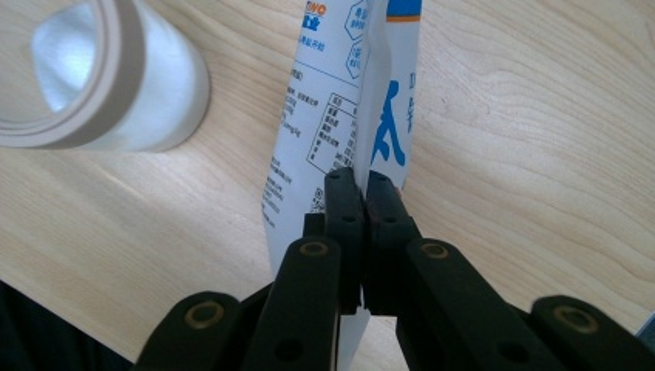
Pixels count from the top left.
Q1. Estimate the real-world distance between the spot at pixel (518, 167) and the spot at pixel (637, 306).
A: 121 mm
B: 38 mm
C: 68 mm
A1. A

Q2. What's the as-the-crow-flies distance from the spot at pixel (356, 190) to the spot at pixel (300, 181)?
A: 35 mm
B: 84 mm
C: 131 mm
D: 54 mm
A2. D

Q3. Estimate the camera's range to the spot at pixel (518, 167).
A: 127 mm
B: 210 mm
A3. B

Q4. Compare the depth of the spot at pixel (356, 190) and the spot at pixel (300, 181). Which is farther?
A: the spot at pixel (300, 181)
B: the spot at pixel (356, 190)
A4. A

